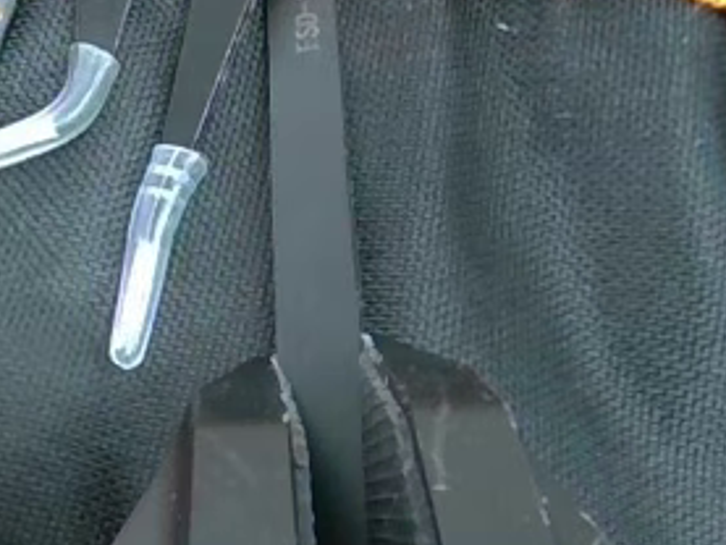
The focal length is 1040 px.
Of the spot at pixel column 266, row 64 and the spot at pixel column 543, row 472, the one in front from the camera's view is the spot at pixel column 543, row 472.
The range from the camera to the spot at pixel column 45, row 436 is 0.099 metres.
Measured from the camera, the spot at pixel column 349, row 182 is 0.116 metres away.
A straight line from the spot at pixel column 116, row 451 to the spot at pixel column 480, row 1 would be 0.076 metres long.
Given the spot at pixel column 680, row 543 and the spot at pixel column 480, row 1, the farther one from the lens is the spot at pixel column 480, row 1.
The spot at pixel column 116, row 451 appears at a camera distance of 0.101 metres.
